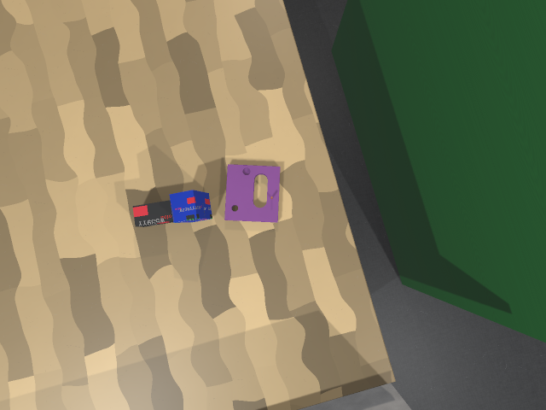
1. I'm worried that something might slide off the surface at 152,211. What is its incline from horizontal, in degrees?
Roughly 0 deg
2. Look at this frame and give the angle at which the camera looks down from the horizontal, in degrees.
Roughly 85 deg
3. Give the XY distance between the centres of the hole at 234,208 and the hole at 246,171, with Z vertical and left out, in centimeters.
Roughly 8.2 centimetres
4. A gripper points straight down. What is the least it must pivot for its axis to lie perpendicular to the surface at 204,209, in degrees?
Roughly 78 deg
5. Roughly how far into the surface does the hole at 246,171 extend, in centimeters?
Roughly 0.6 centimetres
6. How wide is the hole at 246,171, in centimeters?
Roughly 1.6 centimetres
